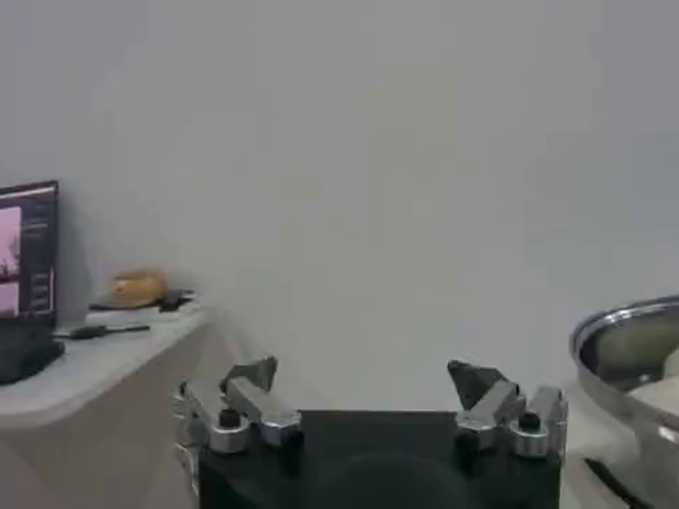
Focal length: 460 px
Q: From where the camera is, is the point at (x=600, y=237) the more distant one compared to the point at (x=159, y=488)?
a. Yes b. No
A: b. No
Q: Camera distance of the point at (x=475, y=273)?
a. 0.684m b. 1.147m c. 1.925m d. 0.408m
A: a. 0.684m
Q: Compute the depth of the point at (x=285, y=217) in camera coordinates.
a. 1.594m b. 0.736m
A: b. 0.736m
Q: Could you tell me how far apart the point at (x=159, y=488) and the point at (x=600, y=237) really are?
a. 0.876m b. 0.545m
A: a. 0.876m
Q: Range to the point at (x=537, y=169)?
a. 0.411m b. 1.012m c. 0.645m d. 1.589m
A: c. 0.645m
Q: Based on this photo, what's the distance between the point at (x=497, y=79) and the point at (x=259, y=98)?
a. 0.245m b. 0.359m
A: b. 0.359m
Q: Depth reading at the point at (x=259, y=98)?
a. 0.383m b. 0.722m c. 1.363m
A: b. 0.722m
